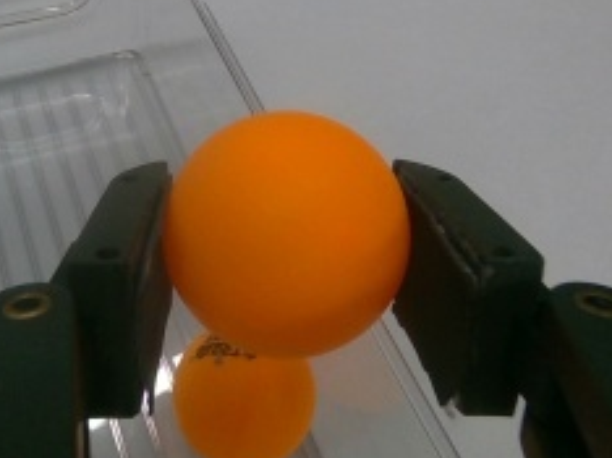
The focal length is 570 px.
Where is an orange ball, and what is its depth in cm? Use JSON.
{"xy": [241, 393], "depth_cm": 15.1}
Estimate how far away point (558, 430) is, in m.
0.065
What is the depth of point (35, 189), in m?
0.215
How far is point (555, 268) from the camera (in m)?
0.225
